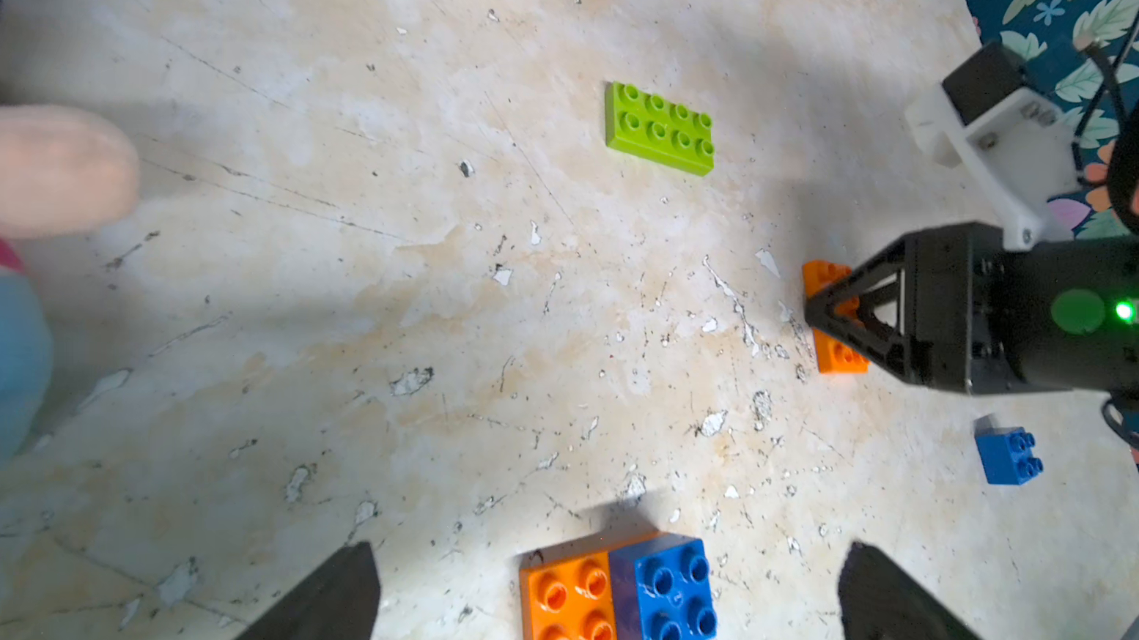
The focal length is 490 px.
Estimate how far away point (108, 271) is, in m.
0.144
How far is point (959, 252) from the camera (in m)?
0.193
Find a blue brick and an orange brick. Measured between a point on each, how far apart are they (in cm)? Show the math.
Blue brick: pixel (662, 598), depth ≈ 17.3 cm
Orange brick: pixel (569, 614), depth ≈ 17.5 cm
Difference in the image plane ≈ 3.3 cm
Depth difference = 17.5 - 17.3 = 0.2 cm
Total distance = √(difference in the image plane² + depth difference²) = √(3.3² + 0.2²) = 3.3 cm
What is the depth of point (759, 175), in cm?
30.8
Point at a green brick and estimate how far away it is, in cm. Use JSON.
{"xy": [652, 129], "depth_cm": 25.2}
